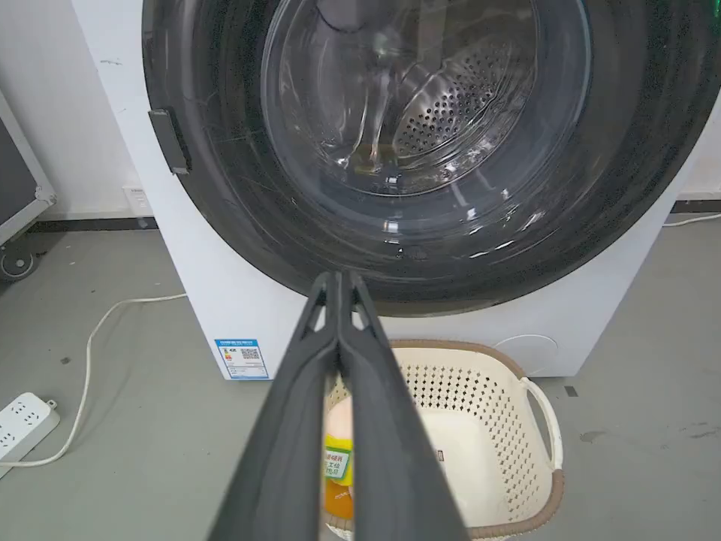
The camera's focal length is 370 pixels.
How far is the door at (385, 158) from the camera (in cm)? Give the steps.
Actual size: about 47.5 cm
Edges: (167, 158), (686, 158)
Size in the image = 686 - 167 = 519 px
Distance = focal length * actual size / size in the image = 370 * 47.5 / 519 = 33.9 cm
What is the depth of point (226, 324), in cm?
54.8
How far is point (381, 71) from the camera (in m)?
0.365
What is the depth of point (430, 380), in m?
0.571
